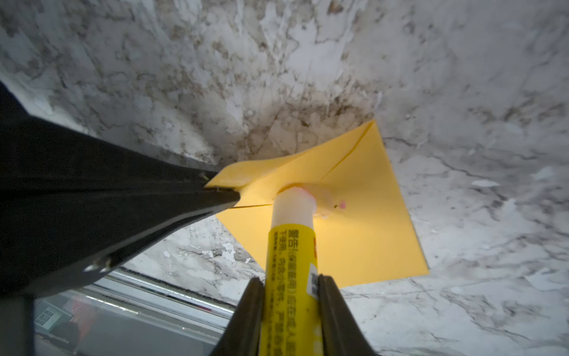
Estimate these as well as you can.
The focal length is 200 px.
the yellow glue stick at [292, 246] vs the envelope at [369, 215], which is further away

The envelope lies farther out.

How far away does pixel [431, 84] sit from the point where this was shot in metres?

About 0.081 metres from the camera.

Please report the distance between the lens and pixel [55, 14]. Report lengths in metres.

0.089 metres from the camera.

Farther one, pixel [99, 197] or pixel [369, 293]?

Pixel [369, 293] is deeper.

